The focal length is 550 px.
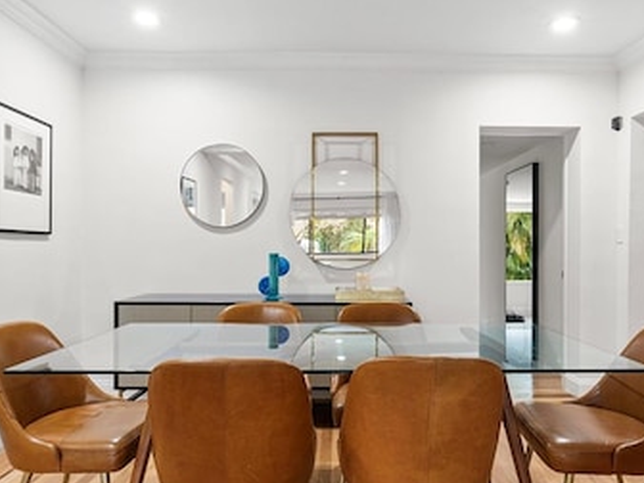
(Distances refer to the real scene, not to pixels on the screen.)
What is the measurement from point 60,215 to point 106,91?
988 millimetres

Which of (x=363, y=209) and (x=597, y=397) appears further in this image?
(x=363, y=209)

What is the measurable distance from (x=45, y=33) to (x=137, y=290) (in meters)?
1.77

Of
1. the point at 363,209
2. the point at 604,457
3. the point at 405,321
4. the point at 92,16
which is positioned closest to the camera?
the point at 604,457

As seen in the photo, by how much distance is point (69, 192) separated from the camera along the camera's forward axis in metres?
3.94

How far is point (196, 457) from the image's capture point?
1.53 meters

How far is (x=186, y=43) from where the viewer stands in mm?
3831

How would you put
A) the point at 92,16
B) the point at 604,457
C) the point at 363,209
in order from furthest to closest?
1. the point at 363,209
2. the point at 92,16
3. the point at 604,457

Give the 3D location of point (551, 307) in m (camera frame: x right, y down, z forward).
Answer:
(2.07, 0.60, 4.78)

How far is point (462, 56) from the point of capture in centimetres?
399

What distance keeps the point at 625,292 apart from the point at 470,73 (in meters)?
1.94

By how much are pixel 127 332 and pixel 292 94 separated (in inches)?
89.5

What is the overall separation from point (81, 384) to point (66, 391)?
72 mm

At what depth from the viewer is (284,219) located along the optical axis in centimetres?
409

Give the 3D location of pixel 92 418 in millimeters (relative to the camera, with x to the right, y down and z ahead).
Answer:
(-850, 666, 2062)

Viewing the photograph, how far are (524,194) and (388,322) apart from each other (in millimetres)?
6440

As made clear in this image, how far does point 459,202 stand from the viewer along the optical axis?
404 centimetres

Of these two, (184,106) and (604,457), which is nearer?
(604,457)

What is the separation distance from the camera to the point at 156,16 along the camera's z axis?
11.2 feet

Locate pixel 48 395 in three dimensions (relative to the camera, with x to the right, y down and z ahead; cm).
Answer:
(-107, 61, 218)

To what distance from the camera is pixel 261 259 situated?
408 centimetres

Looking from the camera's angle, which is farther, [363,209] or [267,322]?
[363,209]

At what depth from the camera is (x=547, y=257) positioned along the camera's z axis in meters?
4.86
